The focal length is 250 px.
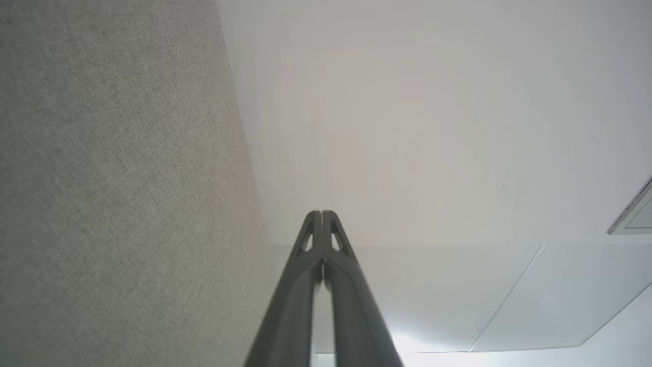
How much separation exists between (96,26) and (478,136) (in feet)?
2.203

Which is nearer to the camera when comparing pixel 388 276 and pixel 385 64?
pixel 385 64

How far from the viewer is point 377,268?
0.883 m

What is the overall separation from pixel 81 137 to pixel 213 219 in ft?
0.511

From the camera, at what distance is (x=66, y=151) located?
124mm

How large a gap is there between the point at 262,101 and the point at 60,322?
527 millimetres

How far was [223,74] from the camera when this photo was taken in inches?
12.55

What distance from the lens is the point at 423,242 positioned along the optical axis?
31.52 inches

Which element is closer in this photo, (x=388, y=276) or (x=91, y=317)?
(x=91, y=317)

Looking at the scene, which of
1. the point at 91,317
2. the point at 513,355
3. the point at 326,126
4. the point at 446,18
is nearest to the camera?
the point at 91,317

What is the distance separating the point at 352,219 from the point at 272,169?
0.939 feet

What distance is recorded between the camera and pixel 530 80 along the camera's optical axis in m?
0.512

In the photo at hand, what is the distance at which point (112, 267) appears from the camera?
0.492 feet

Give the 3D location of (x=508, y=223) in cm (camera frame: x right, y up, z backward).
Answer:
(54.7, -14.5, -73.7)

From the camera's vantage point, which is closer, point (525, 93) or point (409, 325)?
point (525, 93)

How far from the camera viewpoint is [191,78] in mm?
239

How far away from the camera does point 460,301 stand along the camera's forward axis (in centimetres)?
97.4

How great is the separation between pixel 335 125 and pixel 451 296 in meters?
0.831

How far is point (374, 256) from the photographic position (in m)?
0.851

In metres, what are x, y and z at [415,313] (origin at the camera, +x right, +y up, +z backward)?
(0.374, -0.574, -1.023)

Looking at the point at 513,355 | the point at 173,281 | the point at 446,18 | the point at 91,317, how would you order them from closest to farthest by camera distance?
the point at 91,317 < the point at 173,281 < the point at 446,18 < the point at 513,355

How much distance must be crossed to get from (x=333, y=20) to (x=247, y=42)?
0.604 ft

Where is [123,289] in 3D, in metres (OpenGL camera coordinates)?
(-0.132, -0.075, -0.158)
